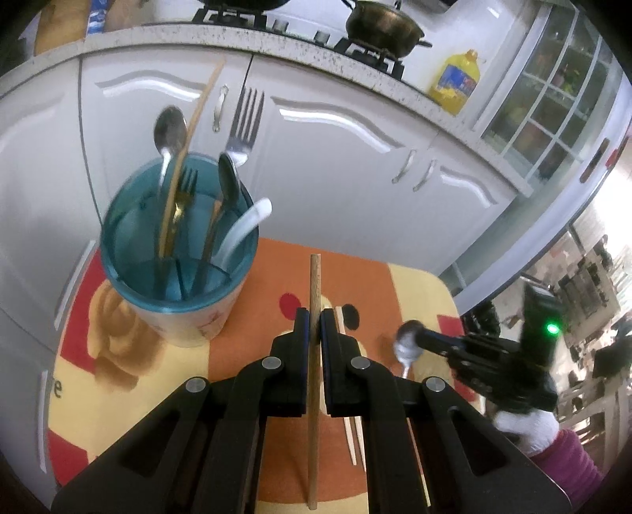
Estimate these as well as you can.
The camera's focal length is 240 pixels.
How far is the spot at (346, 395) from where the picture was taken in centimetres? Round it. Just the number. 7
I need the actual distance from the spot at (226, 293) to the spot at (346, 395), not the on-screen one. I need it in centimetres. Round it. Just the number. 10
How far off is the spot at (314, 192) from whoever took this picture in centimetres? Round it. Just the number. 61
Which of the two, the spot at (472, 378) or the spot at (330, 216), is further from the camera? spot at (330, 216)
